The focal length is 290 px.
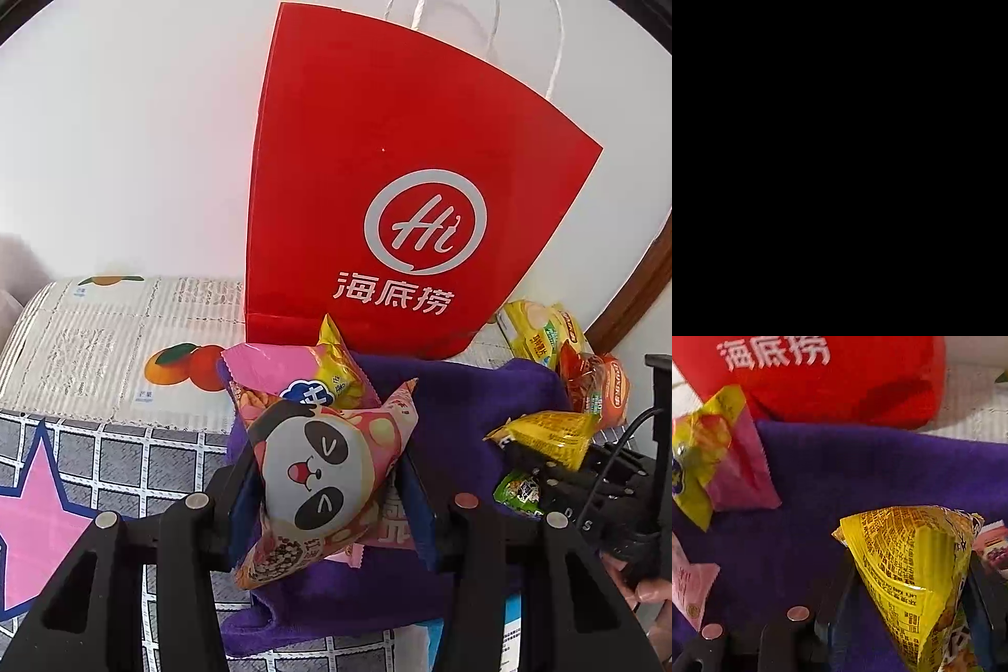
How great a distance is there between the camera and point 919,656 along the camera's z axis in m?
0.08

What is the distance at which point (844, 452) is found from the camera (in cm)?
20.0

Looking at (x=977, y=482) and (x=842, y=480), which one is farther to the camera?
(x=842, y=480)

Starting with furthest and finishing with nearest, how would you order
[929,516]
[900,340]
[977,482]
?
[977,482], [900,340], [929,516]

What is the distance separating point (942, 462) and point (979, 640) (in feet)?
0.41

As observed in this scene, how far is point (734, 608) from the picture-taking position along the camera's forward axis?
194 millimetres

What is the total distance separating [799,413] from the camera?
23.0 cm

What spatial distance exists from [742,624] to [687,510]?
9.5 centimetres

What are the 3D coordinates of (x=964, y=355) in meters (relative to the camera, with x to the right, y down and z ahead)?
(0.120, -0.152, 0.252)

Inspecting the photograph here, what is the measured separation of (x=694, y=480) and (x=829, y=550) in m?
0.12

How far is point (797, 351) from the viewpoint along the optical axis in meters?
0.17

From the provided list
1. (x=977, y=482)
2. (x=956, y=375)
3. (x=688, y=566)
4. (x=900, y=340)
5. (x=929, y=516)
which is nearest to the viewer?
(x=929, y=516)

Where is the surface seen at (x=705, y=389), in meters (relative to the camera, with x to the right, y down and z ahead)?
(-0.131, -0.101, 0.239)

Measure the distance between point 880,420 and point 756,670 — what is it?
0.611 ft

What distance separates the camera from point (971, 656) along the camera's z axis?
10.7 cm

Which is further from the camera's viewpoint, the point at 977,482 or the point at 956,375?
the point at 956,375

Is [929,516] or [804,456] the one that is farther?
[804,456]

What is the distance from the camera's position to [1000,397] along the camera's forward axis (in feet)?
0.73

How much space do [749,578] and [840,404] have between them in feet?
0.47

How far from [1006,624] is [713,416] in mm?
217

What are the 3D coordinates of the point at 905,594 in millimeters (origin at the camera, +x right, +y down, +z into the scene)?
(17, 25, 77)

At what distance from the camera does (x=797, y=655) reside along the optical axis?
6.8cm

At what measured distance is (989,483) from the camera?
0.548 feet
